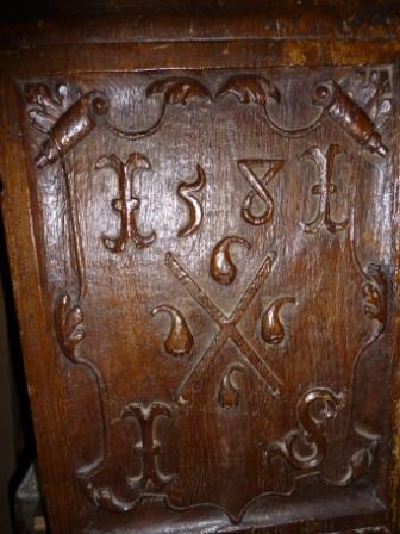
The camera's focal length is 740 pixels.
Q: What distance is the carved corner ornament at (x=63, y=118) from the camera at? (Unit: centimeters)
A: 57.5 cm
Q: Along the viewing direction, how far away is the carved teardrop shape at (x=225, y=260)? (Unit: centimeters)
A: 60.6 cm
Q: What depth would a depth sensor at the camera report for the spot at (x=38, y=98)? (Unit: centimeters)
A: 57.1 cm
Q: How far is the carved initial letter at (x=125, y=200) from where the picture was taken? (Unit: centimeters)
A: 59.0 cm
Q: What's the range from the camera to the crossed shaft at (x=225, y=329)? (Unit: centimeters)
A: 61.6 cm
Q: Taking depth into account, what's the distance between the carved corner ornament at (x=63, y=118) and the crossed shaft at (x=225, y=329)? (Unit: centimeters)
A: 21.3 cm
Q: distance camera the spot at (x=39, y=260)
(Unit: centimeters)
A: 59.0 cm
